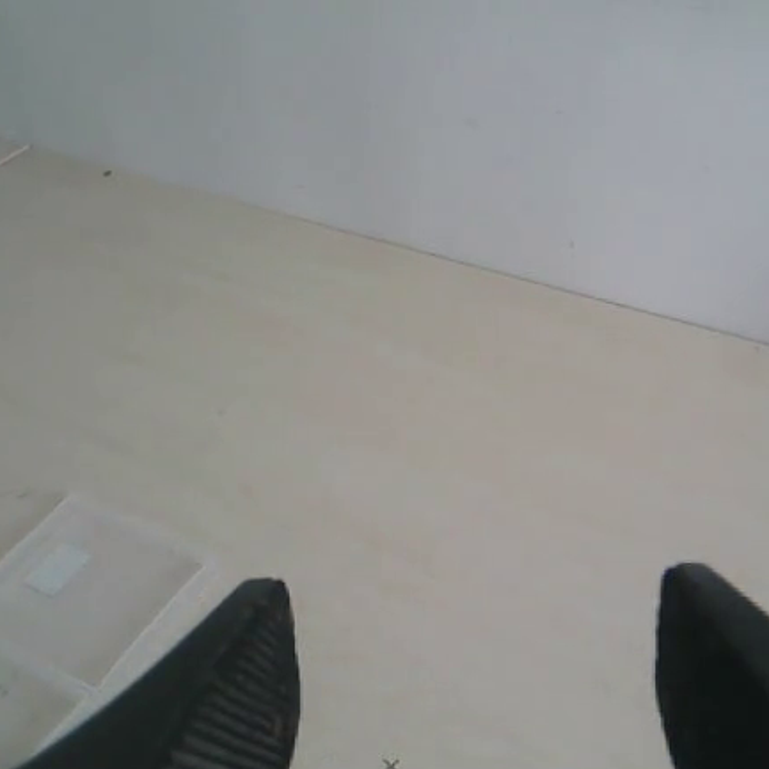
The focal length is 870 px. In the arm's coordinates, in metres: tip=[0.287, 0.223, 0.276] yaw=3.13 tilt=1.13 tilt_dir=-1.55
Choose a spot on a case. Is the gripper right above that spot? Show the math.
Case: pixel (20, 649)
Where the gripper would land: below the picture
Gap right in the picture ≈ -0.250 m
Gap up in the picture ≈ 0.171 m
Picture right, in the arm's axes = (cos(yaw), sin(yaw)) = (cos(3.13), sin(3.13)) = (-1.000, 0.012)
Picture up, in the arm's axes = (-sin(yaw), cos(yaw)) = (-0.012, -1.000)
Move = gap right × picture right + gap up × picture up = -0.250 × (-1.000, 0.012) + 0.171 × (-0.012, -1.000) = (0.248, -0.174) m
Goal = tip + move = (0.287, 0.223) + (0.248, -0.174) = (0.535, 0.049) m
Distance to move = √(0.248² + (-0.174)²) = 0.303 m
Lined up (within 0.02 m)? 0.303 ≥ 0.02, so no
